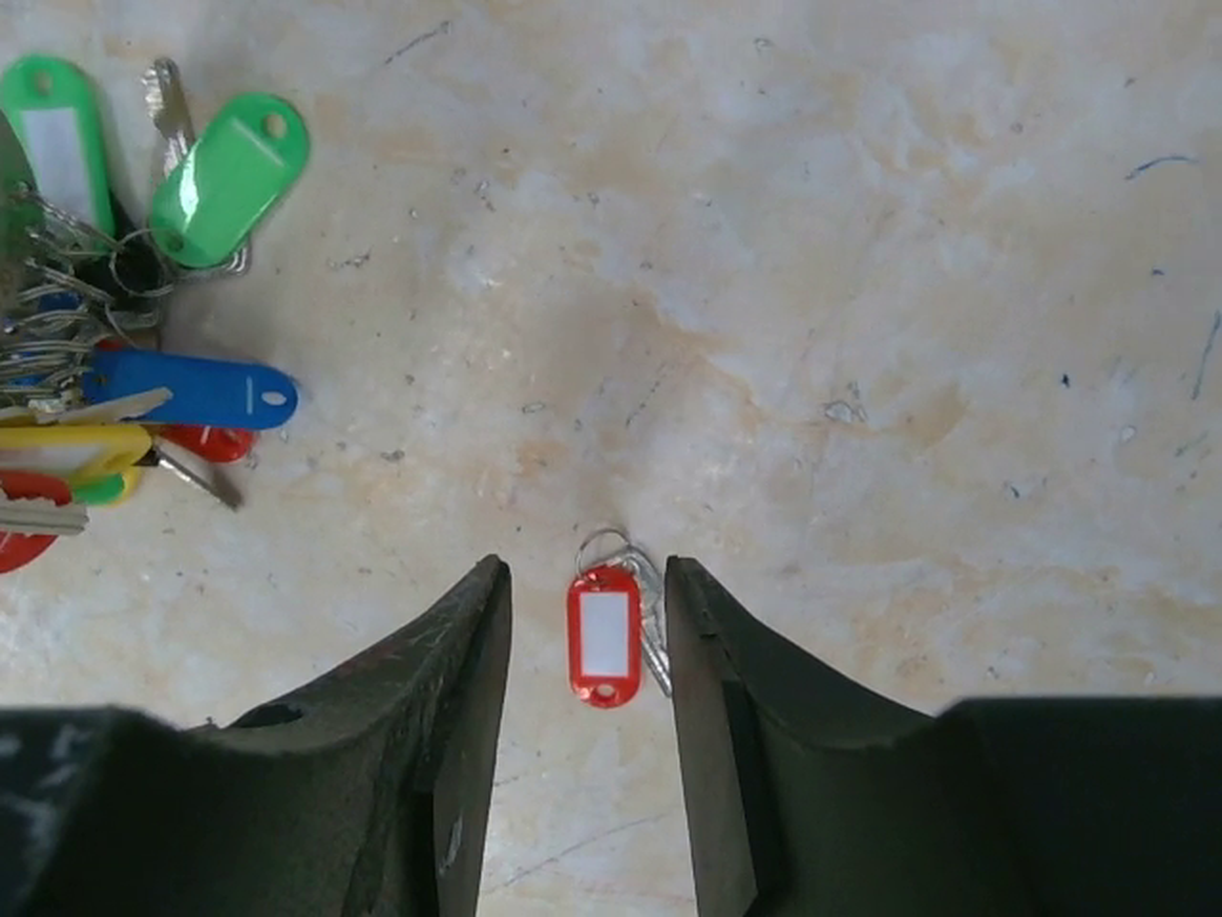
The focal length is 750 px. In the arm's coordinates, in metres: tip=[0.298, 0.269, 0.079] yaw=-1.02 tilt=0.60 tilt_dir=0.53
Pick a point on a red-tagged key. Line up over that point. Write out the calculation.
Red-tagged key: at (604, 597)
Spot straight below the gripper: (591, 469)
Error right in the picture ≈ 0.004 m
Error up in the picture ≈ -0.040 m
Picture right, in the arm's axes = (cos(yaw), sin(yaw)) = (cos(-1.02), sin(-1.02)) = (0.523, -0.852)
Picture up, in the arm's axes = (-sin(yaw), cos(yaw)) = (0.852, 0.523)
Move = error right × picture right + error up × picture up = 0.004 × (0.523, -0.852) + (-0.040) × (0.852, 0.523) = (-0.032, -0.024) m
Goal = tip + move = (0.298, 0.269) + (-0.032, -0.024) = (0.266, 0.245) m
Length of the move = √((-0.032)² + (-0.024)²) = 0.040 m
Lined up before moving (within 0.02 m)? 0.040 ≥ 0.02, so no
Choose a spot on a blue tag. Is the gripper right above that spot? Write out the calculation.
Blue tag: at (218, 392)
Spot straight below the gripper: (591, 469)
Error right in the picture ≈ -0.098 m
Error up in the picture ≈ 0.024 m
Picture right, in the arm's axes = (cos(yaw), sin(yaw)) = (cos(-1.02), sin(-1.02)) = (0.523, -0.852)
Picture up, in the arm's axes = (-sin(yaw), cos(yaw)) = (0.852, 0.523)
Move = error right × picture right + error up × picture up = -0.098 × (0.523, -0.852) + 0.024 × (0.852, 0.523) = (-0.031, 0.096) m
Goal = tip + move = (0.298, 0.269) + (-0.031, 0.096) = (0.267, 0.365) m
Length of the move = √((-0.031)² + 0.096²) = 0.101 m
Lined up (within 0.02 m)? 0.101 ≥ 0.02, so no
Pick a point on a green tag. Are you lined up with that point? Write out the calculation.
Green tag: at (252, 151)
Spot straight below the gripper: (591, 469)
Error right in the picture ≈ -0.085 m
Error up in the picture ≈ 0.084 m
Picture right, in the arm's axes = (cos(yaw), sin(yaw)) = (cos(-1.02), sin(-1.02)) = (0.523, -0.852)
Picture up, in the arm's axes = (-sin(yaw), cos(yaw)) = (0.852, 0.523)
Move = error right × picture right + error up × picture up = -0.085 × (0.523, -0.852) + 0.084 × (0.852, 0.523) = (0.027, 0.116) m
Goal = tip + move = (0.298, 0.269) + (0.027, 0.116) = (0.325, 0.385) m
Length of the move = √(0.027² + 0.116²) = 0.119 m
Lined up (within 0.02 m)? 0.119 ≥ 0.02, so no
